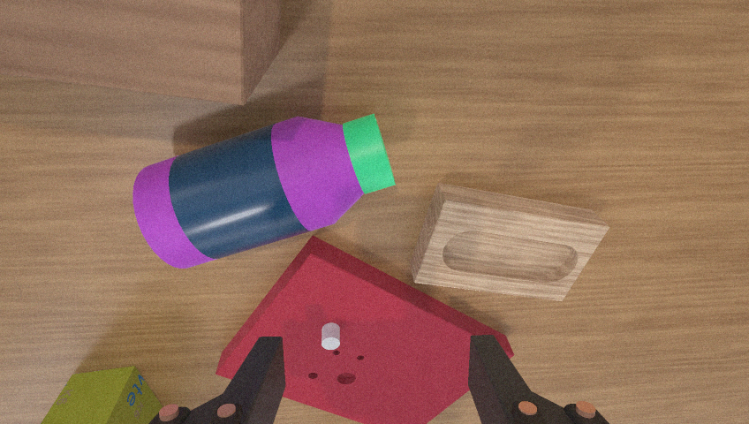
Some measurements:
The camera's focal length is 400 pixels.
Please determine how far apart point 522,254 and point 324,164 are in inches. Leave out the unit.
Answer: 5.1
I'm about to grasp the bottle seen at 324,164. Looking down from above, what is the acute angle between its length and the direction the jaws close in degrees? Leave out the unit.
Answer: 16
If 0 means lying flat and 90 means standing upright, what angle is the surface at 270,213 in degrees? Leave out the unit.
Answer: 1
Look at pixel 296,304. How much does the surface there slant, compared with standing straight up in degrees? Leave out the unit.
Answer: 90
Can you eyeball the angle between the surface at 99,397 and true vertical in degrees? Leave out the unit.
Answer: 0
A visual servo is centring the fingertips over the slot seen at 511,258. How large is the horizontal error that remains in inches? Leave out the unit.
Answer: 3.0
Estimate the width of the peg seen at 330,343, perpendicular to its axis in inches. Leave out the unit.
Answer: 0.4
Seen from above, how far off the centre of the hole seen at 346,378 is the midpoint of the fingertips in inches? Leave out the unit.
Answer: 3.9
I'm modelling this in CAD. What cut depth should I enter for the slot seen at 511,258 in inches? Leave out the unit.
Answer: 0.3
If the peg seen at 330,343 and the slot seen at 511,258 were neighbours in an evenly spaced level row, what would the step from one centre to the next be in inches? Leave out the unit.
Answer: 4.2
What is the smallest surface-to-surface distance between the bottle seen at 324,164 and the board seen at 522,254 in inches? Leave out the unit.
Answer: 1.1
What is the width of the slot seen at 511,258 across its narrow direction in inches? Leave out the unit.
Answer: 1.0
